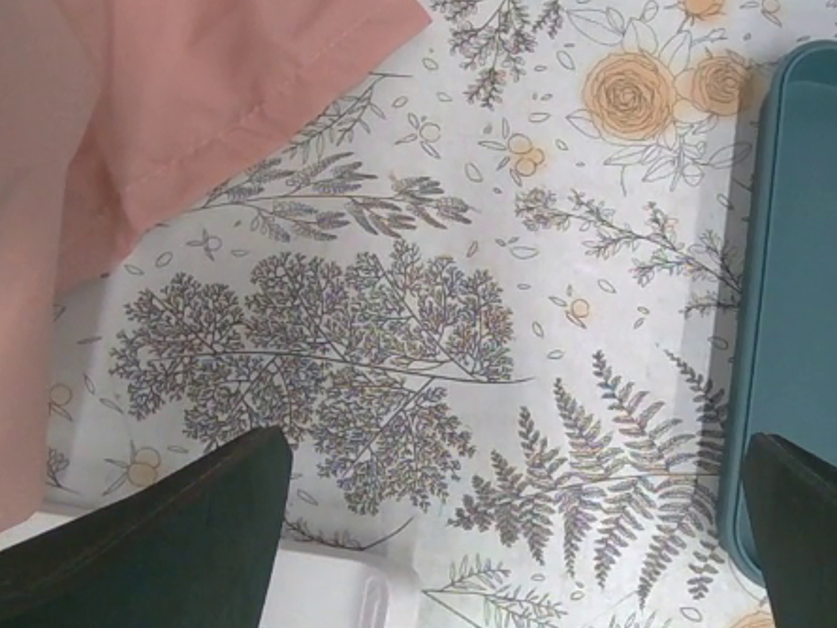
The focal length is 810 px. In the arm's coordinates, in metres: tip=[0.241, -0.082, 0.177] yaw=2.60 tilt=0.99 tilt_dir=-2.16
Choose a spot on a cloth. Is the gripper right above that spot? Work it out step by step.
Cloth: at (25, 57)
Going straight down, the gripper lands at: (486, 445)
Gap right in the picture ~ -0.123 m
Gap up in the picture ~ 0.098 m
Picture right, in the arm's axes = (cos(yaw), sin(yaw)) = (cos(2.60), sin(2.60)) = (-0.857, 0.516)
Picture up, in the arm's axes = (-sin(yaw), cos(yaw)) = (-0.516, -0.857)
Move = gap right * picture right + gap up * picture up = -0.123 * (-0.857, 0.516) + 0.098 * (-0.516, -0.857) = (0.055, -0.147) m
Target = tip + move = (0.241, -0.082) + (0.055, -0.147) = (0.296, -0.229) m
Distance to move = sqrt(0.055**2 + (-0.147)**2) = 0.157 m
Lined up (within 0.02 m)? 0.157 >= 0.02, so no
